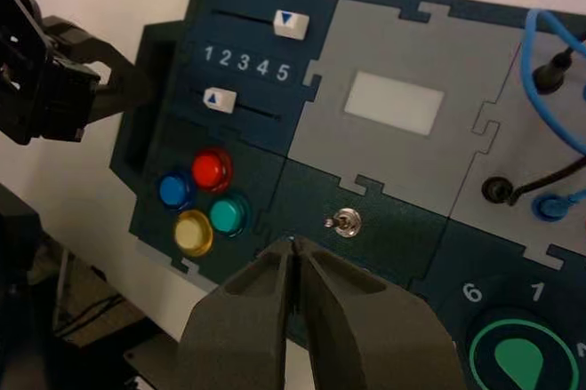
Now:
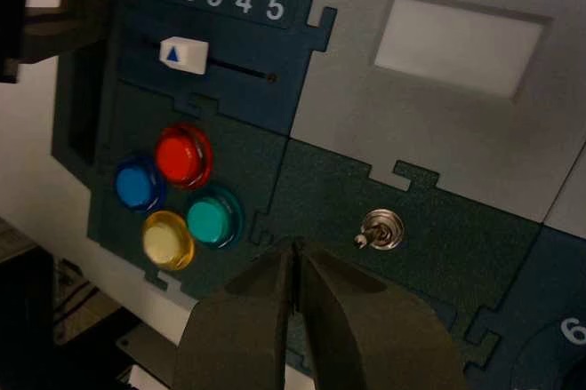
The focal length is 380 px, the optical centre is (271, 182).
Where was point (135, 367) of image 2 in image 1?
[138, 378]
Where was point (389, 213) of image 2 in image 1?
[352, 211]
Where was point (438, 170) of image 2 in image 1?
[384, 181]
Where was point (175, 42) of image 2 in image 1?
[214, 90]
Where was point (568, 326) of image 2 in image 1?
[467, 289]
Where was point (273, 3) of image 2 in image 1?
[281, 70]
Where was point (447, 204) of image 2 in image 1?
[389, 204]
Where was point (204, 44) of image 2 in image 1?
[234, 93]
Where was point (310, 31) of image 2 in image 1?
[304, 89]
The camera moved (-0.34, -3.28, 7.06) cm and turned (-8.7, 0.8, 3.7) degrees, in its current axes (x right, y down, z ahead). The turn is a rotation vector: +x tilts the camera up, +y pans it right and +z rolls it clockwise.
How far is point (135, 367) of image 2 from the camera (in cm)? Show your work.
In image 1: (138, 378)
Lens distortion: small
With the camera's turn undone = (138, 378) rotated by (8.7, -0.8, -3.7) degrees = (151, 318)
Shift in y = 318 - 367 = -49 px
Pixels from centre = 318 - 182 = 136 px
Depth = (focal length × move down - pixels from centre × move ahead) / shift = (380 × (-3.28) - 136 × 7.06) / (-49) = (-1246.4 - 960.16) / (-49) = -2206.56 / (-49) = 45.0 cm
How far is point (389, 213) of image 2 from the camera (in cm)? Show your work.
In image 1: (352, 211)
Lens distortion: small
With the camera's turn undone = (352, 211) rotated by (8.7, -0.8, -3.7) degrees = (346, 148)
Shift in y = 148 - 213 = -65 px
Pixels from centre = 148 - 182 = -34 px
Depth = (focal length × move down - pixels from centre × move ahead) / shift = (380 × (-3.28) - (-34) × 7.06) / (-65) = (-1246.4 - (-240.04)) / (-65) = -1006.36 / (-65) = 15.5 cm
